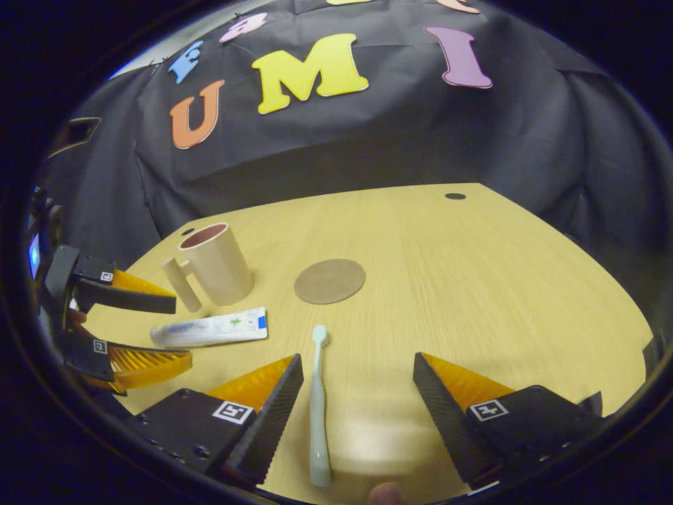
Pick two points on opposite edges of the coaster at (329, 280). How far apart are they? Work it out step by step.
Real size: about 9.2 cm
Edge pixels: (294, 290), (365, 272)
Apparent size = sqrt((365 - 294)^2 + (290 - 272)^2) = 73 px
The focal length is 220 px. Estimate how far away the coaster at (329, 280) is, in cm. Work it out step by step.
Distance = focal length * real size / apparent size = 220 * 9.2 / 73 = 27.7 cm
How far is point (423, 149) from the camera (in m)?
0.539
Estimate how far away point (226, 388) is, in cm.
8.4
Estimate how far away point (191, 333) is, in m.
0.198
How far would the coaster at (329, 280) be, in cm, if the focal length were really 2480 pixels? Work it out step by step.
Distance = focal length * real size / apparent size = 2480 * 9.2 / 73 = 312.5 cm
